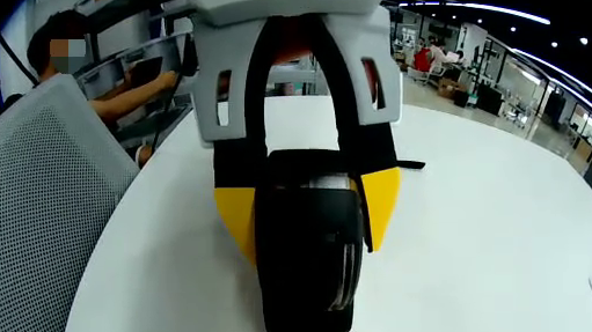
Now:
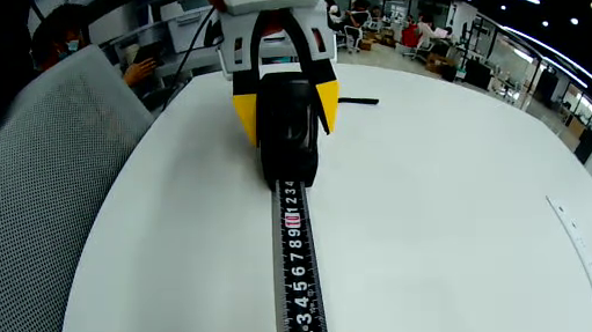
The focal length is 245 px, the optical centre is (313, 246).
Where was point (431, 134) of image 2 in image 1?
[486, 215]
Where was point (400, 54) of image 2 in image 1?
[411, 79]
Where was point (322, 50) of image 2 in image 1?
[379, 104]
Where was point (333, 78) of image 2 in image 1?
[393, 162]
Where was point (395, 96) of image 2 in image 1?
[436, 150]
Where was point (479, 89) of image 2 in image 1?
[491, 118]
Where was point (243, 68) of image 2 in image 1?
[232, 136]
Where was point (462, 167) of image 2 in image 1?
[522, 267]
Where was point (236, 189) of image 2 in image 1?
out of view
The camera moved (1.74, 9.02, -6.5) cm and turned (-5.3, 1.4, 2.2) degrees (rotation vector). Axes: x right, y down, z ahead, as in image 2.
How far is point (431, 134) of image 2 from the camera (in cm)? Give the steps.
Same point in image 1: (486, 215)
Lens distortion: too large to triangulate
Estimated depth ~ 27.4 cm
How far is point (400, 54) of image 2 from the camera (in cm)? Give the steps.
Same point in image 1: (411, 79)
Lens distortion: too large to triangulate
Estimated depth ~ 341.8 cm
